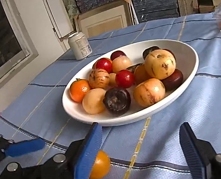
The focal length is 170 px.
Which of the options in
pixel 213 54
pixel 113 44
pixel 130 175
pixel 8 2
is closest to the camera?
pixel 130 175

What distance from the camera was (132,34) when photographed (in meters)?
0.59

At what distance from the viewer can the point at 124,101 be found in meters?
0.24

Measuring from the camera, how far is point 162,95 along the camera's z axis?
0.21m

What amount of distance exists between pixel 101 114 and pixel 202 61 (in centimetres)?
21.1

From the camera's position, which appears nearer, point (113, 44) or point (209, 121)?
point (209, 121)

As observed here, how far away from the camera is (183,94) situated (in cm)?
23.6

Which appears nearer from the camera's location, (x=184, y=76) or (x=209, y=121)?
(x=209, y=121)

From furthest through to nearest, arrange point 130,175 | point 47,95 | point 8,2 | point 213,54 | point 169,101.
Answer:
point 8,2, point 47,95, point 213,54, point 169,101, point 130,175

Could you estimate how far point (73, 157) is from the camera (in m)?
0.09

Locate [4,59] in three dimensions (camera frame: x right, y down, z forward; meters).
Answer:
(-0.984, -0.253, 1.286)

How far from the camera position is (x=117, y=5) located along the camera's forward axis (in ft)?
4.39

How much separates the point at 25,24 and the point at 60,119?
1.36m

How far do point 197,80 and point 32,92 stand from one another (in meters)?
0.47

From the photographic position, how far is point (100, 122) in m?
0.21

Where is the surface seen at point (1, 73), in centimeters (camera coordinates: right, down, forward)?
(-97.3, -12.4, 124.8)

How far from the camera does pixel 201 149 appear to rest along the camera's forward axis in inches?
3.04

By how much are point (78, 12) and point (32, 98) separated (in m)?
1.54

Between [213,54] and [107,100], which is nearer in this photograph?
[107,100]

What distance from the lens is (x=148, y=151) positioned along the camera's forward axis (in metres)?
0.19

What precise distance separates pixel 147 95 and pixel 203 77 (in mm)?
115

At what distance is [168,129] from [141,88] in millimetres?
64

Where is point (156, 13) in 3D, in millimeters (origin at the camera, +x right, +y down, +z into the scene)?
(378, -658, 1293)
